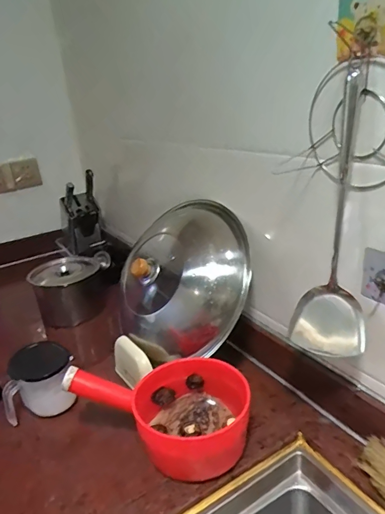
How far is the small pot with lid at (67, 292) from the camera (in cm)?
111.8
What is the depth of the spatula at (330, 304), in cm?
50.6
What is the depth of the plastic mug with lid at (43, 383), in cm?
75.3
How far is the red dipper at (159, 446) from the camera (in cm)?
61.9
